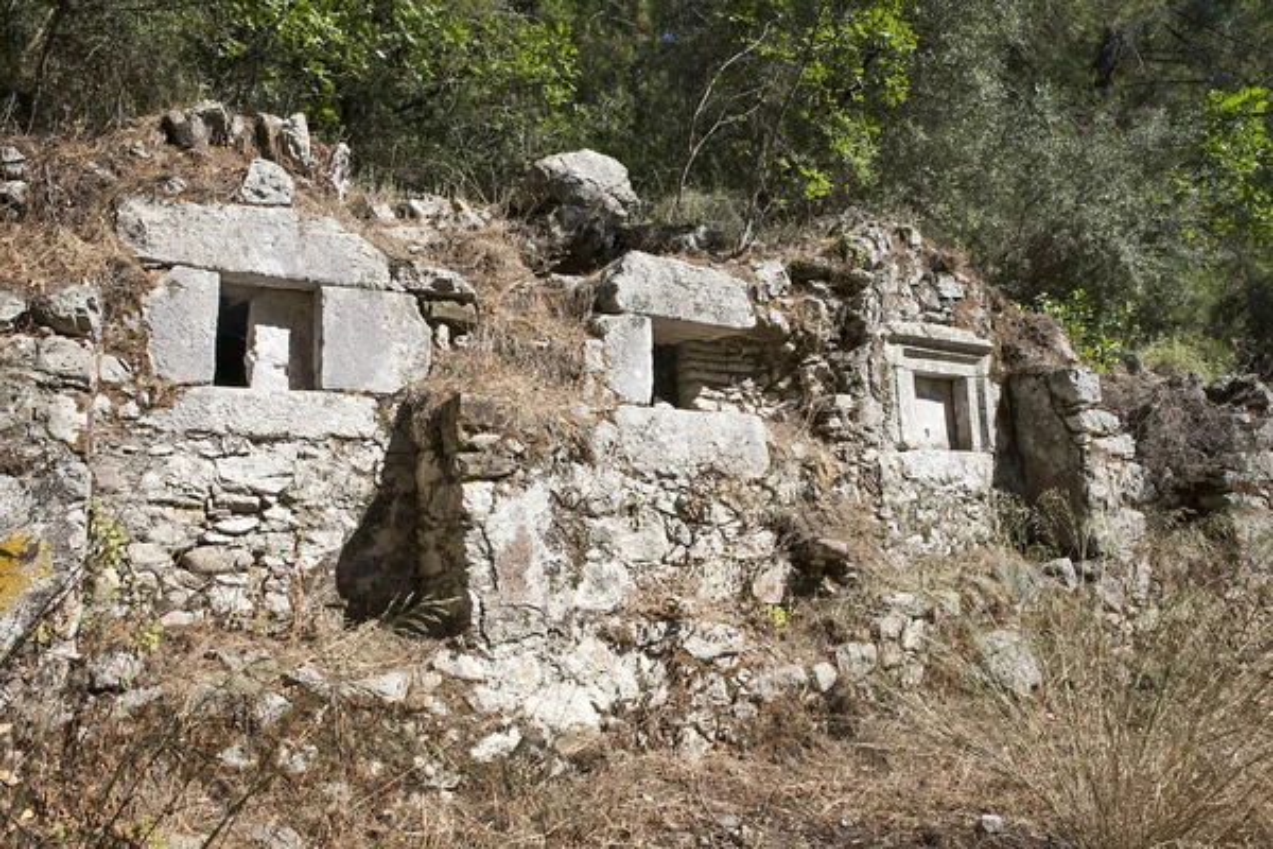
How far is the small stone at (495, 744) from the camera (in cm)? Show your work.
Opposite edges: (469, 754), (522, 736)
Physical size ≈ 24.5 cm
Size in the image = √((522 - 469)² + (754 - 736)²) = 56 px
Focal length ≈ 950 px
Distance = focal length · physical size / size in the image = 950 · 24.5 / 56 = 415.6 cm
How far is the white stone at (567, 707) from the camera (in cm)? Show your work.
Opposite edges: (523, 711), (595, 706)
Physical size ≈ 33.2 cm
Size in the image = √((595 - 523)² + (711 - 706)²) = 72 px
Distance = focal length · physical size / size in the image = 950 · 33.2 / 72 = 438.1 cm
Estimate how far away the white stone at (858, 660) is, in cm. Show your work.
Opposite edges: (835, 660), (877, 660)
Physical size ≈ 23.0 cm
Size in the image = 877 - 835 = 42 px
Distance = focal length · physical size / size in the image = 950 · 23.0 / 42 = 520.2 cm
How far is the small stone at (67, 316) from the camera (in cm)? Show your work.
Opposite edges: (31, 312), (102, 312)
Physical size ≈ 30.3 cm
Size in the image = 102 - 31 = 71 px
Distance = focal length · physical size / size in the image = 950 · 30.3 / 71 = 405.4 cm
